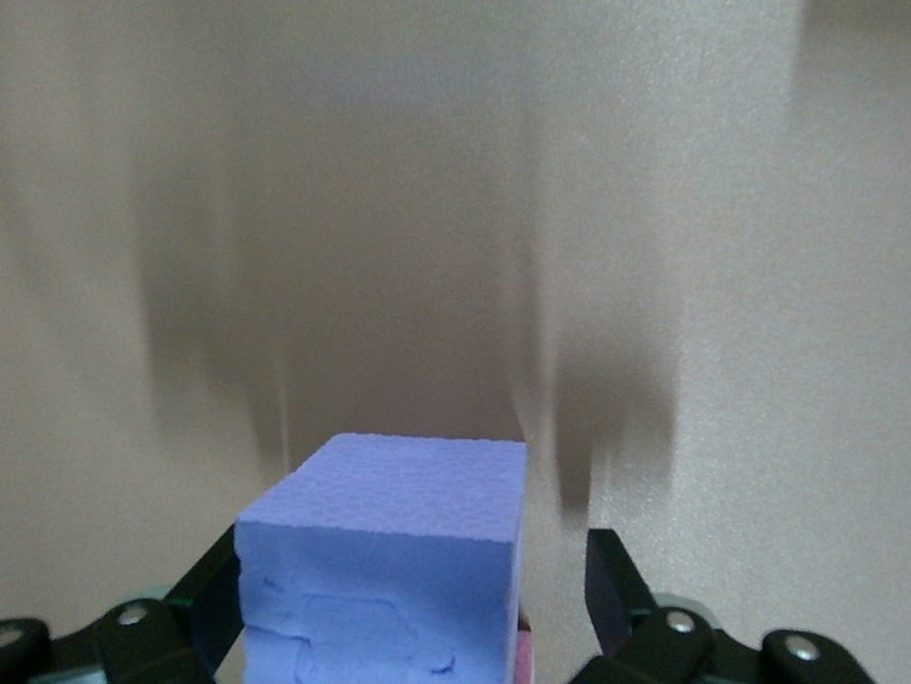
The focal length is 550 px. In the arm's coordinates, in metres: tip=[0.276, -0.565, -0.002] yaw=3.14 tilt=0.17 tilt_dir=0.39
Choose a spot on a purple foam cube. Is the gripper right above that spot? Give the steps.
Purple foam cube: pixel (382, 565)
Spot straight below the gripper: (425, 556)
Offset right in the picture ~ 0.003 m
Offset up in the picture ~ 0.026 m
Picture right, in the arm's axes = (cos(yaw), sin(yaw)) = (cos(3.14), sin(3.14)) = (-1.000, 0.002)
Picture up, in the arm's axes = (-sin(yaw), cos(yaw)) = (-0.002, -1.000)
Move = offset right * picture right + offset up * picture up = 0.003 * (-1.000, 0.002) + 0.026 * (-0.002, -1.000) = (-0.003, -0.026) m
Goal = tip + move = (0.276, -0.565) + (-0.003, -0.026) = (0.273, -0.591) m
Distance to move = sqrt((-0.003)**2 + (-0.026)**2) = 0.026 m
Lined up (within 0.02 m)? 0.026 >= 0.02, so no
